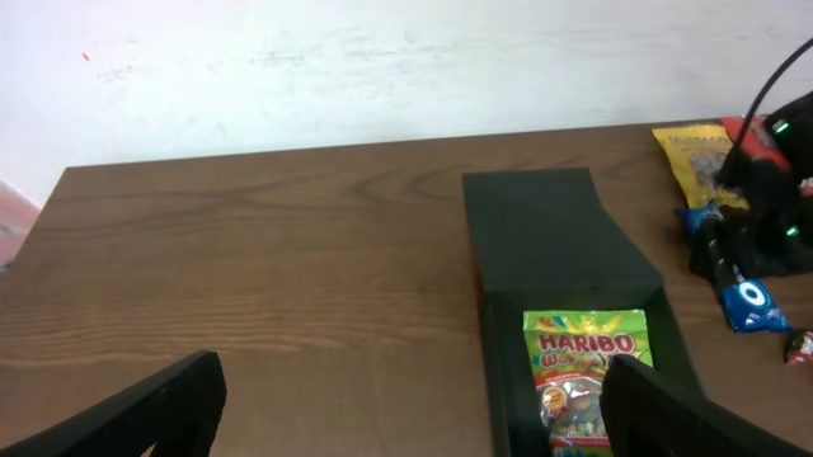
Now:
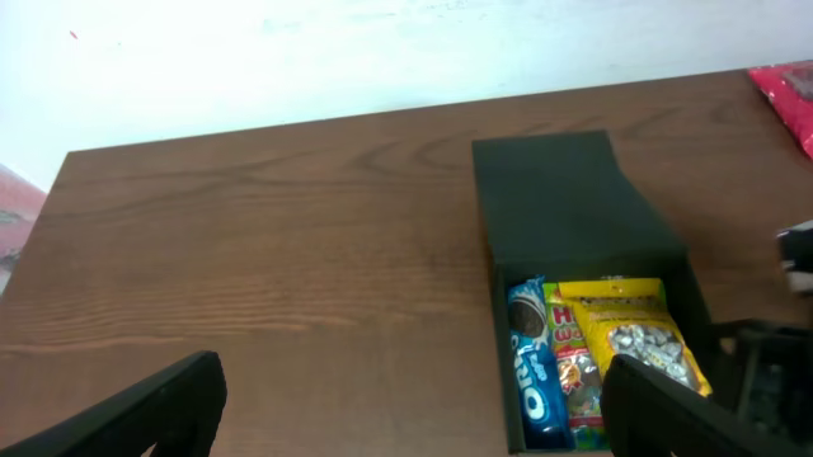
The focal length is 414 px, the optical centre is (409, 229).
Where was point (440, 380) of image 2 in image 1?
[427, 403]
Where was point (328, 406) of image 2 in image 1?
[316, 428]
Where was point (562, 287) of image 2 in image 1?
[548, 315]
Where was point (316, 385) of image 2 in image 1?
[305, 406]
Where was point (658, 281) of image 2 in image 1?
[639, 310]
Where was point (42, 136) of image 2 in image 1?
[41, 151]
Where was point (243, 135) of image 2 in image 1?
[242, 158]
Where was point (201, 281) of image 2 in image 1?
[193, 299]
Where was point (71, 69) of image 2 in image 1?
[79, 88]
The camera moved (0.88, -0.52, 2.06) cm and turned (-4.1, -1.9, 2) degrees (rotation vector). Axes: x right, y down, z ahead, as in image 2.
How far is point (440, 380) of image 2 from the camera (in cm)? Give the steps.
In image 1: (427, 403)
Lens distortion: small
With the camera's turn undone = (427, 403) rotated by (4.1, 1.9, -2) degrees = (446, 369)
Parallax in y = 369 − 380 = -11 px
Pixels from centre = 369 − 229 = 140 px
Depth = (focal length × move down − pixels from centre × move ahead) / parallax = (414 × (-0.52) − 140 × 2.06) / (-11) = (-215.28 − 288.4) / (-11) = -503.68 / (-11) = 45.8 cm
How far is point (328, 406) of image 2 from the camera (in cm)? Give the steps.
In image 1: (316, 428)
Lens distortion: small
With the camera's turn undone = (316, 428) rotated by (4.1, 1.9, -2) degrees = (339, 394)
Parallax in y = 394 − 406 = -12 px
Pixels from centre = 394 − 229 = 165 px
Depth = (focal length × move down − pixels from centre × move ahead) / parallax = (414 × (-0.52) − 165 × 2.06) / (-12) = (-215.28 − 339.9) / (-12) = -555.18 / (-12) = 46.3 cm
